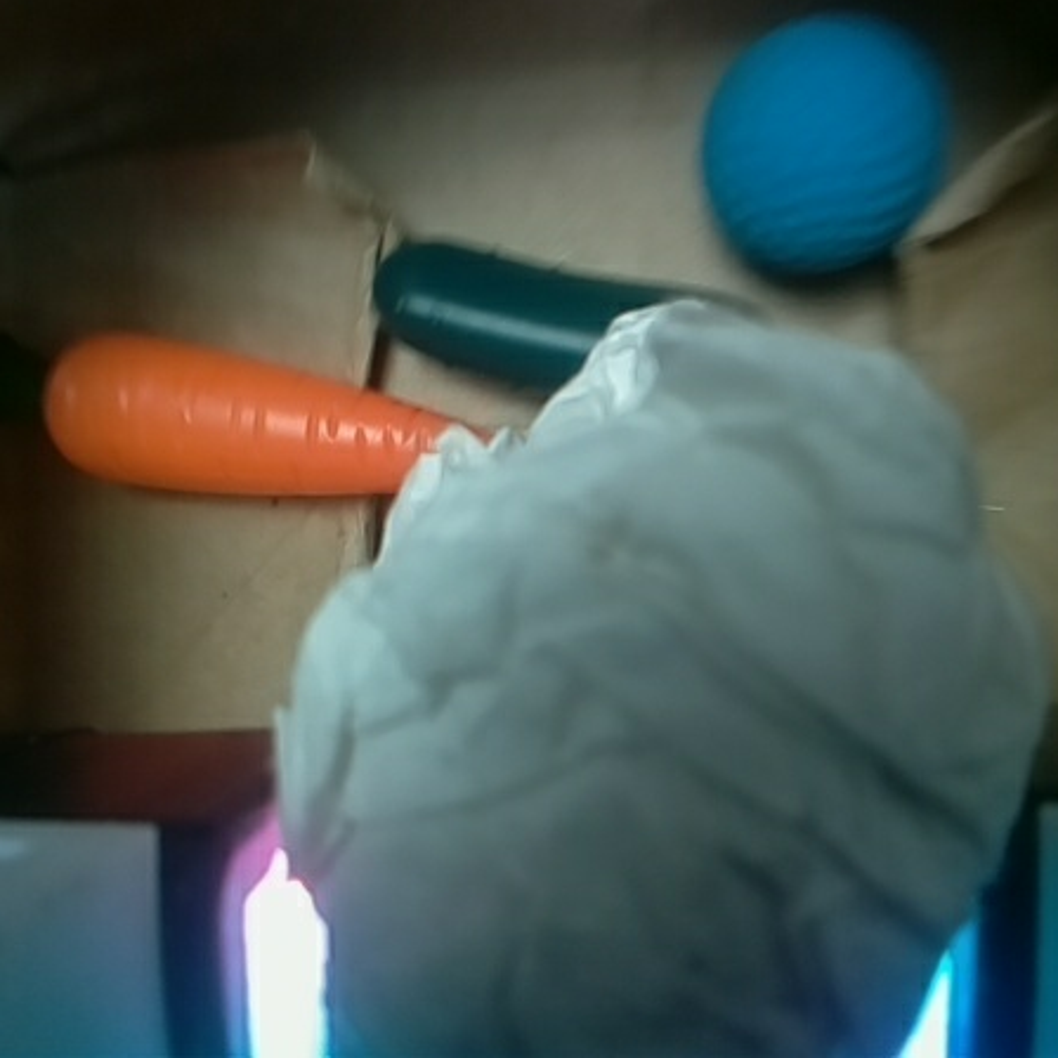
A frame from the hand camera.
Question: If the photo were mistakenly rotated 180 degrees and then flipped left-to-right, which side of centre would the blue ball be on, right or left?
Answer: right

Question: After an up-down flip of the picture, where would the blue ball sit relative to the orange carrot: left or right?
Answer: right

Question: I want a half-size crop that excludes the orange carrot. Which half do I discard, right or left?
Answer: left

